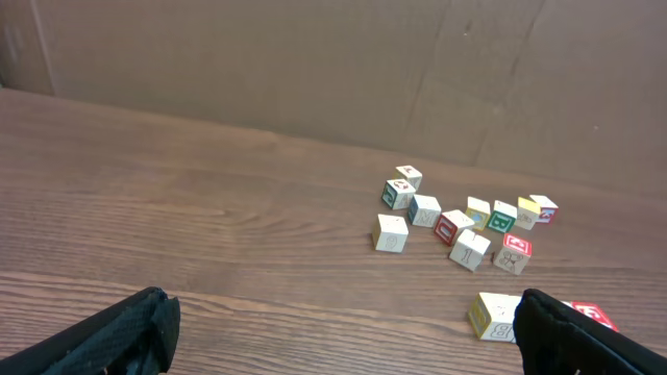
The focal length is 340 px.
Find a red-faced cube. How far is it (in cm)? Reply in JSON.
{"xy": [454, 222], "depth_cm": 39.8}
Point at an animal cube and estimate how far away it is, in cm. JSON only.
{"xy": [390, 230], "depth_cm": 36.2}
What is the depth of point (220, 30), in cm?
53.2
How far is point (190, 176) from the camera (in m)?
0.435
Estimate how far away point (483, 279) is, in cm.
36.6
